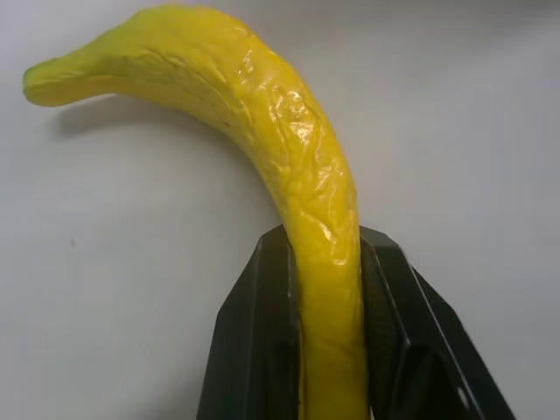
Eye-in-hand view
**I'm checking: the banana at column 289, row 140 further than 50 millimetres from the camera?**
Yes

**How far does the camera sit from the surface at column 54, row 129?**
Around 136 millimetres

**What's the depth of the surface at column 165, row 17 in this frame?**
Around 90 millimetres

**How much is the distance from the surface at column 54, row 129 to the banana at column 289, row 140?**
Around 110 millimetres

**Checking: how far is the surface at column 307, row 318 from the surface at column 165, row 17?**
Around 83 millimetres

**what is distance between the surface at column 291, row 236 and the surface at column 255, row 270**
Around 12 millimetres

